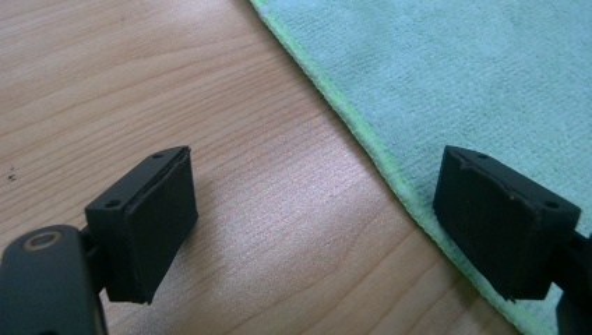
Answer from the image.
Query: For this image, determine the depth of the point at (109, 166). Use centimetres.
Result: 10.7 centimetres
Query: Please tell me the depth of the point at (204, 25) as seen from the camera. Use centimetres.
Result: 13.5 centimetres
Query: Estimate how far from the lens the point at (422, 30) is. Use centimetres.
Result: 13.5 centimetres
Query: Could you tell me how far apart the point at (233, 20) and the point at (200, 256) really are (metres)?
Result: 0.103 metres
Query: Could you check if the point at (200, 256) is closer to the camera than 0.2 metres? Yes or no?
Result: yes
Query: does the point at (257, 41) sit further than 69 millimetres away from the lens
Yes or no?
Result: yes
